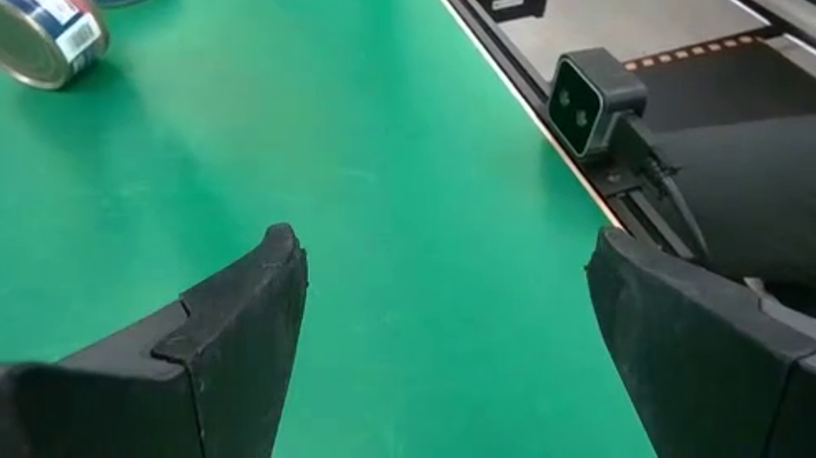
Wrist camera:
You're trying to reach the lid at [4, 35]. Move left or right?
left
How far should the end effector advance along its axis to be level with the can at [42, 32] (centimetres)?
25.3
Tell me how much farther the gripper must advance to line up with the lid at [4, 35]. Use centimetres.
26.5
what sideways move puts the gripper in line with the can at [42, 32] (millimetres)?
left by 238
